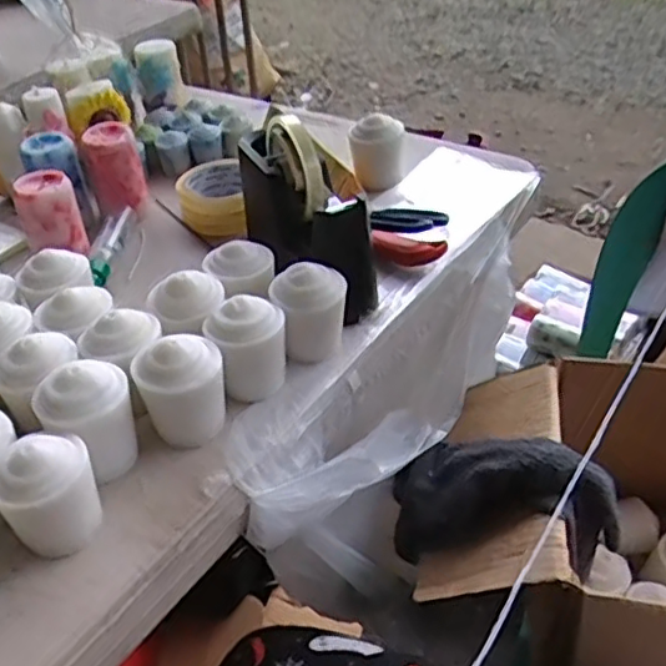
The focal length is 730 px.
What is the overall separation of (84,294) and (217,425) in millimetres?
147

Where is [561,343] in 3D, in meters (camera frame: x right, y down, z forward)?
(0.341, 0.016, 1.095)

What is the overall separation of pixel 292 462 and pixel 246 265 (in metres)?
0.161

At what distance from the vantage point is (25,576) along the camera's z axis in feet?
1.398

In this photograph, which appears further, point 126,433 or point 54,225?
point 54,225

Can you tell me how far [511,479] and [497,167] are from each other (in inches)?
13.78

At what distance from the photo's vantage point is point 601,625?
515 mm

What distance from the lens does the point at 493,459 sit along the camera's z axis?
603 mm

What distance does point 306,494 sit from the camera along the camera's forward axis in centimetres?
51.6

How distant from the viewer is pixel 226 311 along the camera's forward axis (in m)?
0.505

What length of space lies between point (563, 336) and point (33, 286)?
0.779 m

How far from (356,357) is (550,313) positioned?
2.195ft

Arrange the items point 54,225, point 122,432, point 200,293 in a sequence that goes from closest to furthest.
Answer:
point 122,432 < point 200,293 < point 54,225

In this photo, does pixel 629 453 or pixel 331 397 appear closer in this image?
pixel 331 397

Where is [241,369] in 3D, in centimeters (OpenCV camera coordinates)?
(-6.4, 2.6, 51.0)

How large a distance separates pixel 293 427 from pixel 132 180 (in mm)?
354

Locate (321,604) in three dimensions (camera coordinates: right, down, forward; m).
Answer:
(-0.011, 0.246, 0.667)

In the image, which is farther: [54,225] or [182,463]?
[54,225]

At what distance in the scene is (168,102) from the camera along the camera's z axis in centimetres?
89.1

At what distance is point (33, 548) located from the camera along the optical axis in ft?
1.415

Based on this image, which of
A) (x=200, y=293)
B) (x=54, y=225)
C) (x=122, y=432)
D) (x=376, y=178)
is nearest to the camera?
(x=122, y=432)

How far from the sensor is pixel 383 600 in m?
0.697

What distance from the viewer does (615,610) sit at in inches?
20.10
